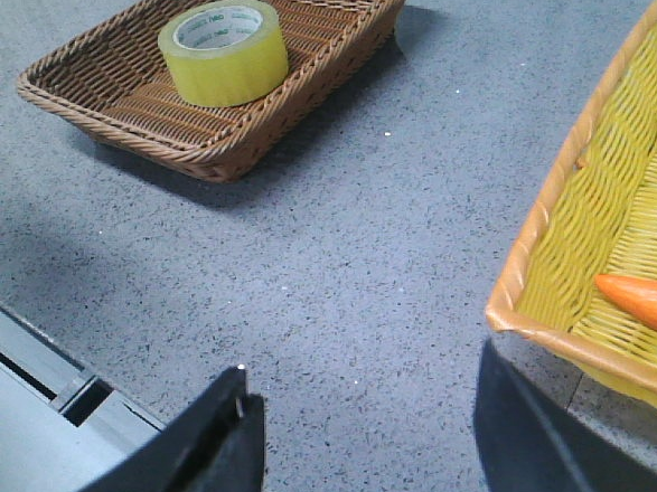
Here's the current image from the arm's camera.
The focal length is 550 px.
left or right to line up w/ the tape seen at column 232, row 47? left
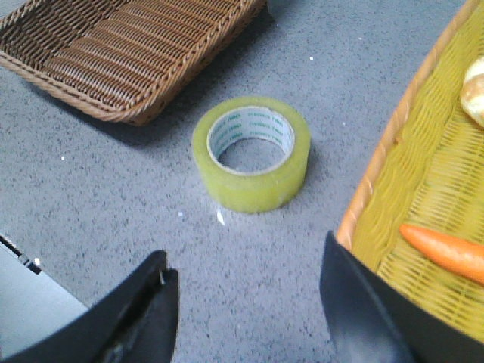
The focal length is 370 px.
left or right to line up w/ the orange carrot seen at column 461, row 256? right
